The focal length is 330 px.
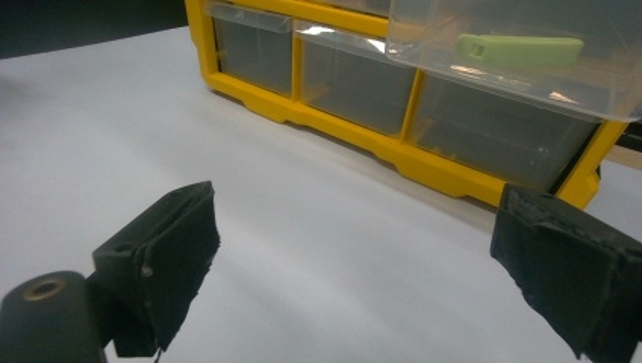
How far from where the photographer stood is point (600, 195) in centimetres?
28.9

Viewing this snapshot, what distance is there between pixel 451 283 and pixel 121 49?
0.562 meters

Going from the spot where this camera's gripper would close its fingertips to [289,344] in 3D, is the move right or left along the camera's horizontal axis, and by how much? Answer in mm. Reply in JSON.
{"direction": "left", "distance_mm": 25}

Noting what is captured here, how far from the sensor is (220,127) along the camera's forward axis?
33.9 cm

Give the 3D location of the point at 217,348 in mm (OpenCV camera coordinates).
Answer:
(-53, 86, 167)

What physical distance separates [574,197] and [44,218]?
365mm

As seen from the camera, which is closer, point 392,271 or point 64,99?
point 392,271

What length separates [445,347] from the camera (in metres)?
0.174

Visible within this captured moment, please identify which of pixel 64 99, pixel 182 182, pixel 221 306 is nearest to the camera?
pixel 221 306

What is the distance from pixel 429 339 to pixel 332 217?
10.4 centimetres

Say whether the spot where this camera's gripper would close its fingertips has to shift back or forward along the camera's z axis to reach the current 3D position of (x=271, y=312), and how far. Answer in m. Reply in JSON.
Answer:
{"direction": "forward", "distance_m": 0.072}

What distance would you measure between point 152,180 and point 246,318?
15.0cm

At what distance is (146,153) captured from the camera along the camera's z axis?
0.295 m

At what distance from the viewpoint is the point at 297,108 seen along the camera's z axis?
0.333 meters

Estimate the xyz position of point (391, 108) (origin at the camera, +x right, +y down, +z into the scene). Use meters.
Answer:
(0.060, -0.062, 0.281)

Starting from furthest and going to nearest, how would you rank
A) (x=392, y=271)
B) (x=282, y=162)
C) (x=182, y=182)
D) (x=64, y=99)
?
1. (x=64, y=99)
2. (x=282, y=162)
3. (x=182, y=182)
4. (x=392, y=271)

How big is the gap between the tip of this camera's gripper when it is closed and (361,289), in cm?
10.6

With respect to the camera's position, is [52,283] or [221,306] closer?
[52,283]

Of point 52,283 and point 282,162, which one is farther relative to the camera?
point 282,162

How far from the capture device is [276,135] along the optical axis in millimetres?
333

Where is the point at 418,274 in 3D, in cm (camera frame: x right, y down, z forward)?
(6.3, 6.0, 21.0)

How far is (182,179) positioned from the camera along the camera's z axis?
27.1 cm

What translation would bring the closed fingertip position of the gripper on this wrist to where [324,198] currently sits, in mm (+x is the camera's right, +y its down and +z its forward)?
(-5, 8, 150)

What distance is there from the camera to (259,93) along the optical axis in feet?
1.161

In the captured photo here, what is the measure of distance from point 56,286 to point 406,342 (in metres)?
0.163

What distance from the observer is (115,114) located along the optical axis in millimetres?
348

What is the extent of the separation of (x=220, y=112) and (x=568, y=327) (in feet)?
1.163
